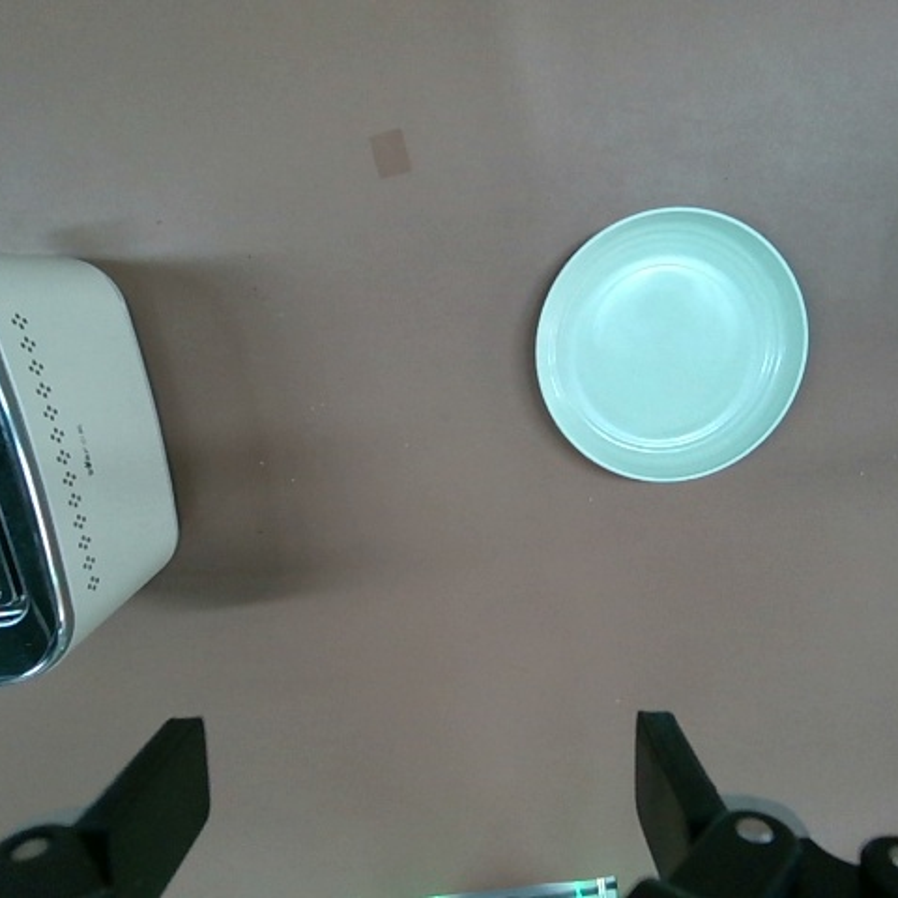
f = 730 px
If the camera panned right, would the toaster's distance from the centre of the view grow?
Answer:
yes
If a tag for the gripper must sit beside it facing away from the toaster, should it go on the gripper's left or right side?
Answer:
right
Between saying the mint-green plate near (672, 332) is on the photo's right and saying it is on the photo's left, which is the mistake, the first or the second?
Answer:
the second
